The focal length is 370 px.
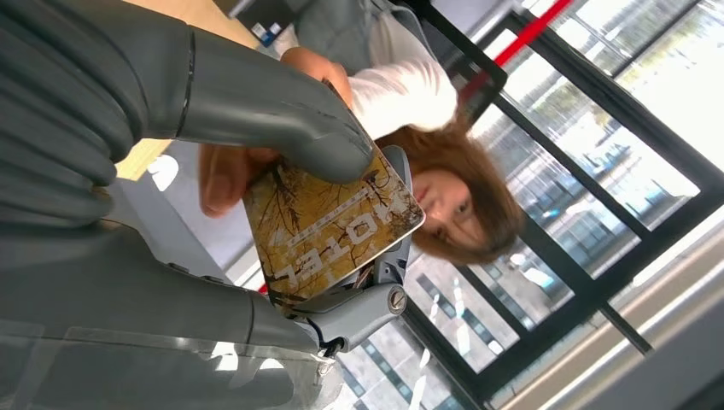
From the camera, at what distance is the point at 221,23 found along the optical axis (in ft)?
1.924

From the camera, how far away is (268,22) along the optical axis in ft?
2.093

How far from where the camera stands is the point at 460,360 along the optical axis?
3.570 meters
